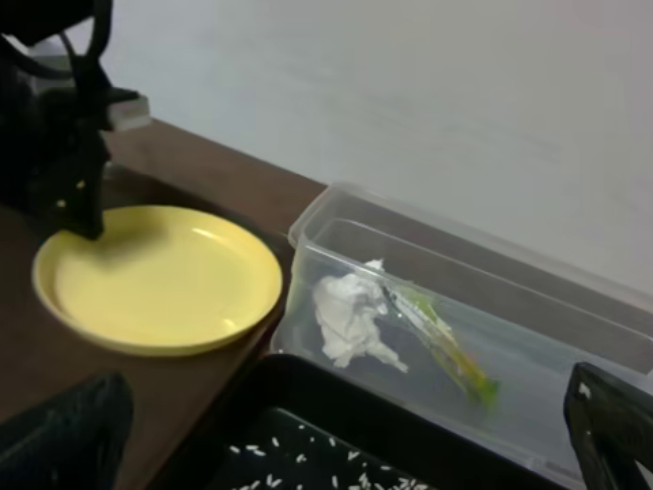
Fingertip proximity: the black tray at (286, 402) or the yellow plate at (162, 290)?
black tray
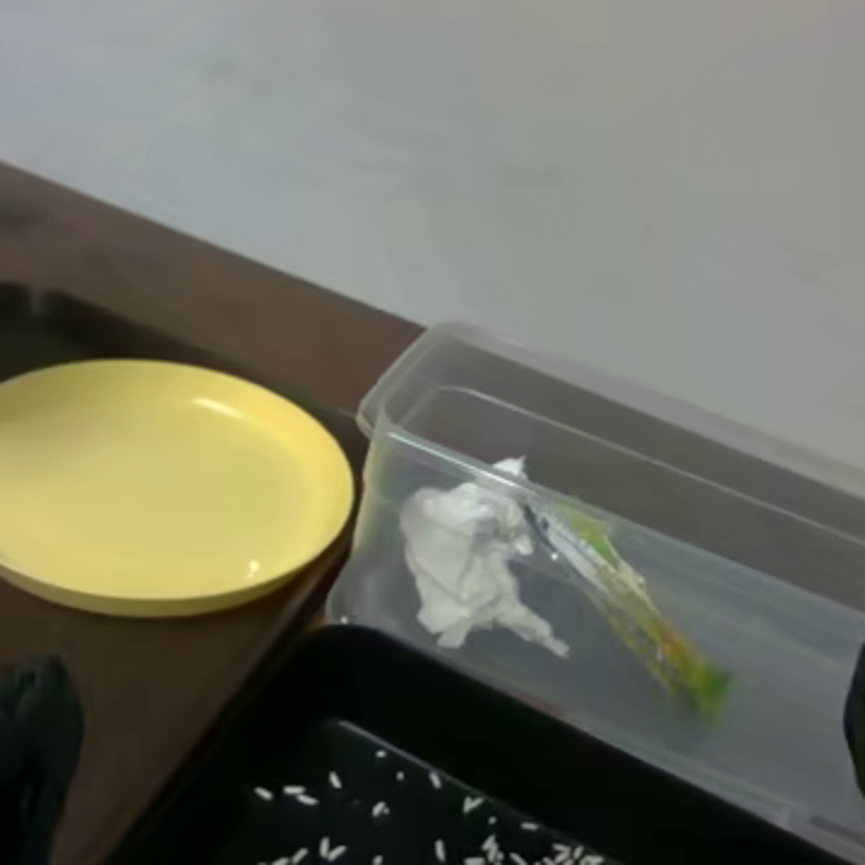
Fingertip proximity: the yellow plate at (142, 484) or the black tray at (354, 698)?
black tray
